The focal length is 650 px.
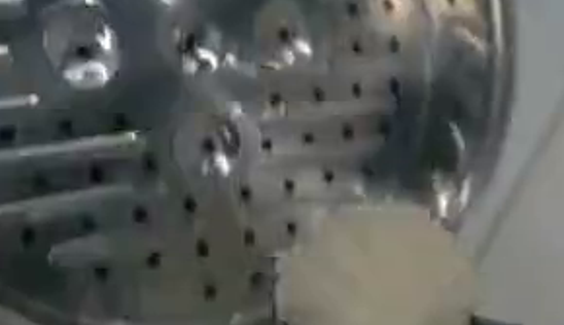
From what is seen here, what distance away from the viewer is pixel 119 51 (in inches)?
12.64

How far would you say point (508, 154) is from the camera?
564 millimetres

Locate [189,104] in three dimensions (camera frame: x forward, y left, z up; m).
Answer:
(0.332, 0.045, 0.029)

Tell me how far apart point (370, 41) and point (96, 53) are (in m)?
0.145

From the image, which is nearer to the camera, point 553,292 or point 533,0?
point 553,292

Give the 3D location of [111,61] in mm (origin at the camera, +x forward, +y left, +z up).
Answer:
(320, 80, 48)

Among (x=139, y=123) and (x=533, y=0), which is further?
(x=533, y=0)

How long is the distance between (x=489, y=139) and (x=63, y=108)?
0.202 m

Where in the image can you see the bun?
(380, 302)

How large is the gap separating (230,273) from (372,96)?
12.5cm

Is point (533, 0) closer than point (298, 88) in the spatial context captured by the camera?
No

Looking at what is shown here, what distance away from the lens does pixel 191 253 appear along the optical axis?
0.330 metres

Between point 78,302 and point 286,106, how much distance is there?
0.465 feet

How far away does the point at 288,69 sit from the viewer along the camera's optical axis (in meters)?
0.350

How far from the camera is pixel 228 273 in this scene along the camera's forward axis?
1.103 ft

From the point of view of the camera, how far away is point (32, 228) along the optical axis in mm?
306

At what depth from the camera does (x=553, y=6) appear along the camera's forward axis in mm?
594

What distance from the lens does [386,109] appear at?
1.192 feet
